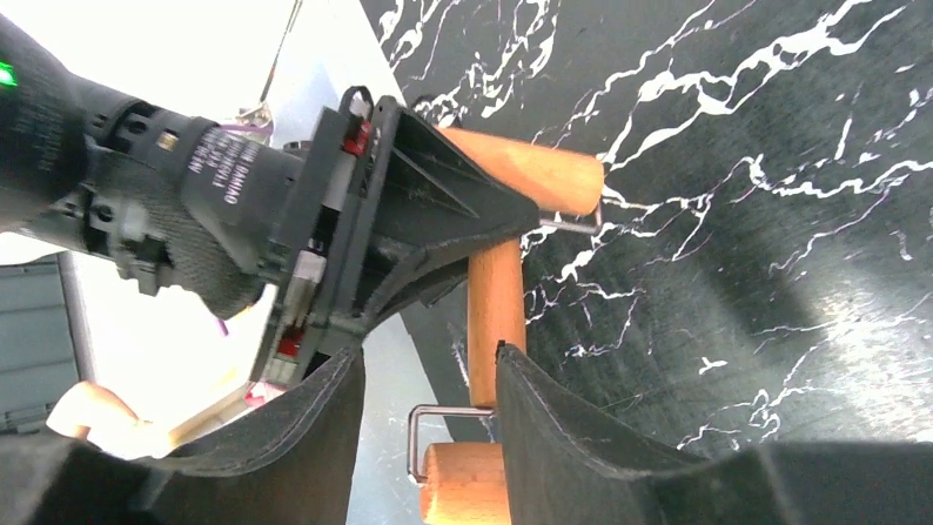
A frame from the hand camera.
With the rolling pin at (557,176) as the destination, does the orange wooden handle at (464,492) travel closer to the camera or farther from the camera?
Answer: farther
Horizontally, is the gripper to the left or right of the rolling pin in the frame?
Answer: left
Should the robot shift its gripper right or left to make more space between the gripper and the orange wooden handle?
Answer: left
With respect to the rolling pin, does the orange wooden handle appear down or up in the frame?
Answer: down
